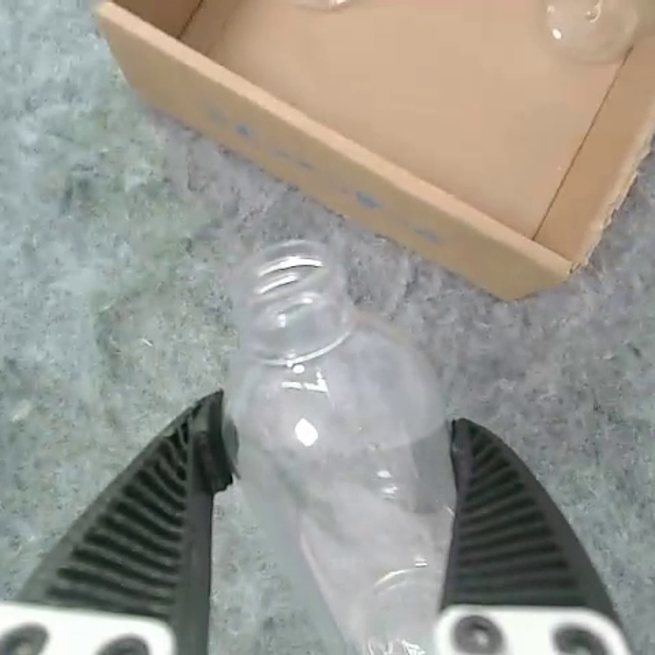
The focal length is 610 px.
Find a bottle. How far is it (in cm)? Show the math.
Location: (336, 430)
Edges: (233, 462), (448, 438)
Size in pixels = √((448 − 233)² + (462 − 438)²) = 216 px
Actual size ≈ 4.4 cm
Distance = focal length × actual size / size in pixels = 610 × 4.4 / 216 = 12.4 cm
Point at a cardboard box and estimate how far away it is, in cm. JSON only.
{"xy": [435, 123], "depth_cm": 23.9}
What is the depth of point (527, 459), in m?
0.222
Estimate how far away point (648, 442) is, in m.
0.226
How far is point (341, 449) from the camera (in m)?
0.122
